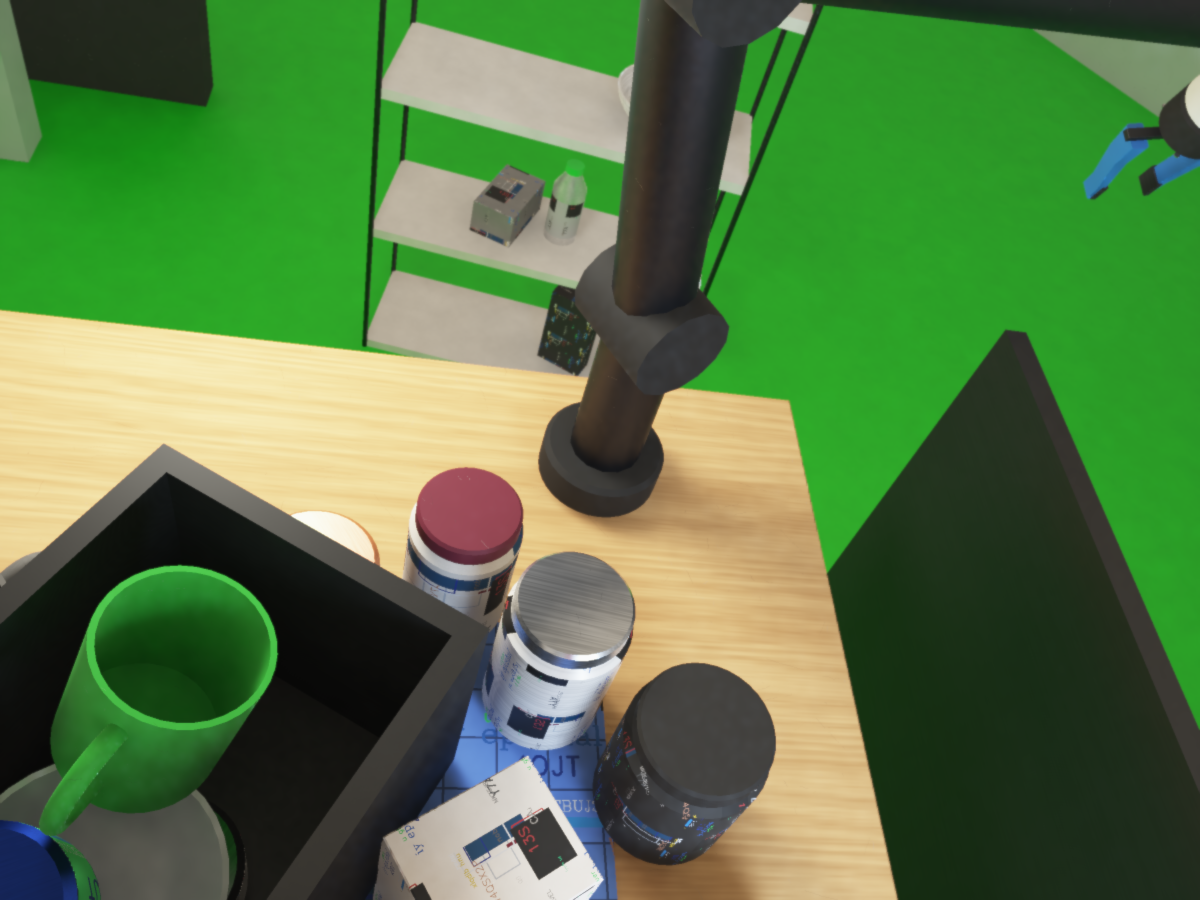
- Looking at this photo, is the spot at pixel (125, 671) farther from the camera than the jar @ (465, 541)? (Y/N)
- N.
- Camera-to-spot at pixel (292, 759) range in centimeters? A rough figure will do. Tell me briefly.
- Somewhere near 61 cm.
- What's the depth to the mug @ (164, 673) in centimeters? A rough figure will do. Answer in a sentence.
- I'd estimate 53 cm.
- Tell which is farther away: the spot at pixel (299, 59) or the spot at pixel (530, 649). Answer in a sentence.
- The spot at pixel (299, 59) sits farther back.
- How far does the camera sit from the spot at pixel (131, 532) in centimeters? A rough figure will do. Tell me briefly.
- Depth: 52 cm.
